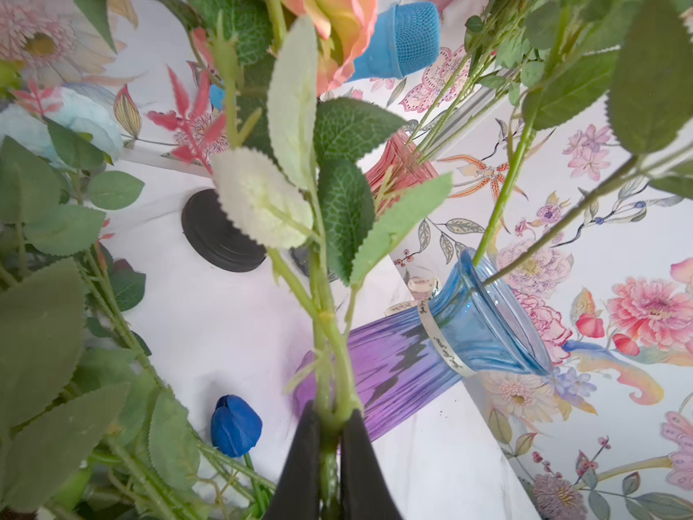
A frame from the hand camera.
range to point <539, 111>: 181 millimetres
point <562, 182> depth: 587 millimetres
distance camera to point <234, 350>: 286 millimetres
distance camera to point <466, 293>: 211 millimetres
farther target (point <245, 337>, point <212, 379>): point <245, 337>
